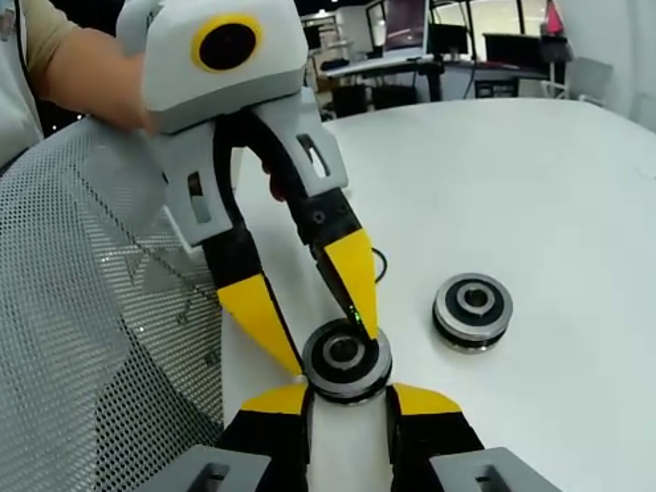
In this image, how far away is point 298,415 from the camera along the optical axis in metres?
0.082

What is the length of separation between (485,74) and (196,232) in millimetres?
2057

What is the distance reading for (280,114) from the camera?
12.5 centimetres

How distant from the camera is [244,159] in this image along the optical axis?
450 millimetres

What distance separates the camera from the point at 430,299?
156 mm

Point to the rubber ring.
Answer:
[312,368]

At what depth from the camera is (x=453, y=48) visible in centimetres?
179.7

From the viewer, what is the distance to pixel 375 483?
0.283ft

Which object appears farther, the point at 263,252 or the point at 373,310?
the point at 263,252

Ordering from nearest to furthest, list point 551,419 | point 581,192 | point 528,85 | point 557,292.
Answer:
point 551,419 → point 557,292 → point 581,192 → point 528,85

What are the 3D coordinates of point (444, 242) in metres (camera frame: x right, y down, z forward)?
(0.084, -0.003, 0.190)

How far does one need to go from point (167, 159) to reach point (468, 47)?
2748 mm

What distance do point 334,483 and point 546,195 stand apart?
0.927 feet

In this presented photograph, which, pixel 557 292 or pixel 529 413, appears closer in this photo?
pixel 529 413

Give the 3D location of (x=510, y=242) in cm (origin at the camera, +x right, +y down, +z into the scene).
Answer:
(13.4, -0.3, 17.4)

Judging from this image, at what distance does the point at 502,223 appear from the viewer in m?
0.191

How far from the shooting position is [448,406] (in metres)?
0.074

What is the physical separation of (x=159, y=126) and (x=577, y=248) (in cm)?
27.3
